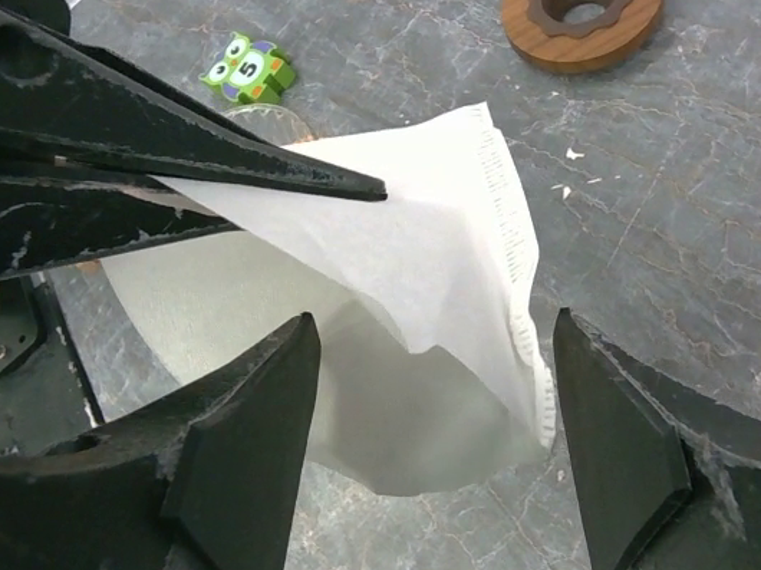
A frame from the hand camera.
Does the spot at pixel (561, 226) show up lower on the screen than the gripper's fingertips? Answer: no
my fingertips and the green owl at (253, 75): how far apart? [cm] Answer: 37.8 cm
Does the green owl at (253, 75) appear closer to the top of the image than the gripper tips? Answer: yes
